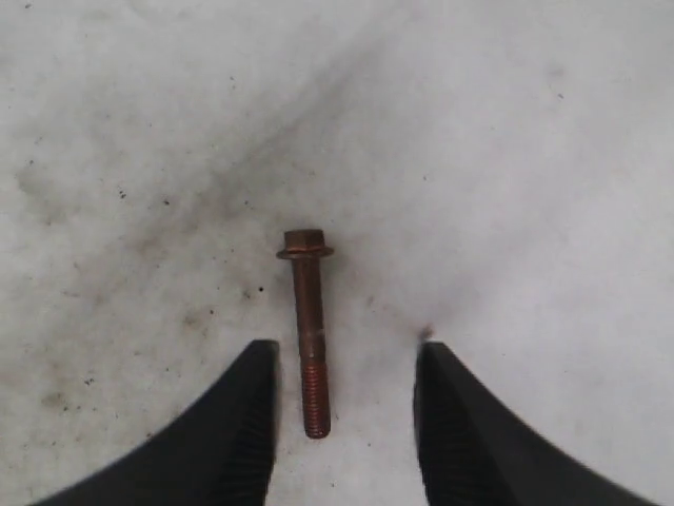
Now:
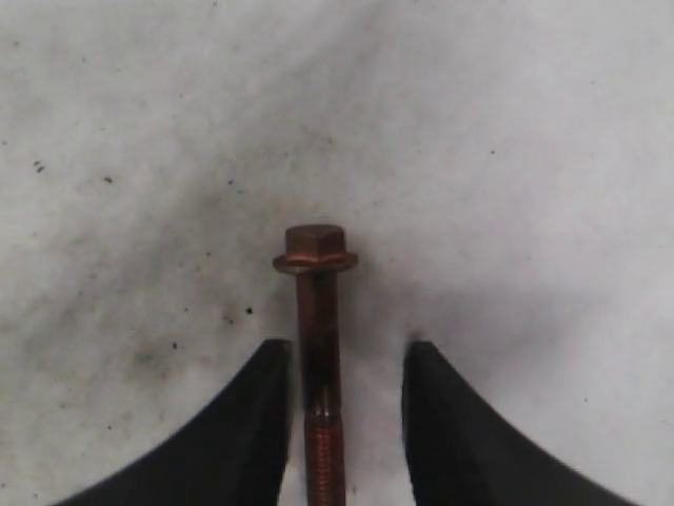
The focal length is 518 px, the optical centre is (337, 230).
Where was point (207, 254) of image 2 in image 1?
[231, 251]
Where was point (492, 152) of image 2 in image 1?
[425, 178]
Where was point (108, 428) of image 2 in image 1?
[165, 373]
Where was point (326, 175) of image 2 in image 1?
[311, 196]
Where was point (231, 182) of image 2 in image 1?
[246, 202]
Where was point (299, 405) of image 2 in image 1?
[297, 357]
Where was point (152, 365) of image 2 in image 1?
[194, 328]
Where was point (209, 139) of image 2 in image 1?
[231, 174]
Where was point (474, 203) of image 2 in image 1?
[414, 214]
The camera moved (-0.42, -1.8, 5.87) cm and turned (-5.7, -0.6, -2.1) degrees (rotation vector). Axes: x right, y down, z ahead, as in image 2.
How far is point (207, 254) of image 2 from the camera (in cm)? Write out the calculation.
In image 1: (231, 251)
Lens distortion: small
Without the rotation = (231, 251) rotated by (5.7, 0.6, 2.1) degrees = (237, 196)
Disparity in y = 196 - 254 = -58 px
Pixels from centre = 196 - 230 = -34 px
Depth = (focal length · move down - pixels from centre · move ahead) / disparity = (518 · (-1.8) - (-34) · 5.87) / (-58) = (-932.4 - (-199.58)) / (-58) = -732.82 / (-58) = 12.6 cm
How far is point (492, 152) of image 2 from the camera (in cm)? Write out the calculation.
In image 1: (425, 178)
Lens distortion: small
Without the rotation = (425, 178) rotated by (5.7, 0.6, 2.1) degrees = (435, 129)
Disparity in x = 435 - 492 = -57 px
Pixels from centre = 435 - 337 = 98 px
Depth = (focal length · move right - pixels from centre · move ahead) / disparity = (518 · (-0.42) - 98 · 5.87) / (-57) = (-217.56 - 575.26) / (-57) = -792.82 / (-57) = 13.9 cm
